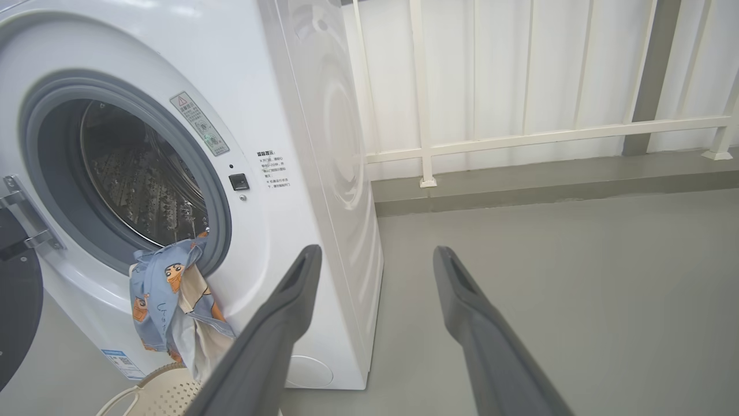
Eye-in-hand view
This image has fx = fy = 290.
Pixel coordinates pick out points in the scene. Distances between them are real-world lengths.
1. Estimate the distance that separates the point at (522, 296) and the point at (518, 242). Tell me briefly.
0.261 m or so.
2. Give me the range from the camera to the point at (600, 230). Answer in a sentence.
I'd estimate 0.914 m.
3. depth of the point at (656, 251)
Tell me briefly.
Maybe 0.783 m.
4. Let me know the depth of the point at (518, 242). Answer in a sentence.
I'd say 0.938 m.
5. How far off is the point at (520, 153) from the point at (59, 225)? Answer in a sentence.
It's about 1.533 m.
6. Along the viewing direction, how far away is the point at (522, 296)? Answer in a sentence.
The camera is 0.736 m from the point at (522, 296).
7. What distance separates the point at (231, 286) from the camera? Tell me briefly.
Approximately 0.482 m.
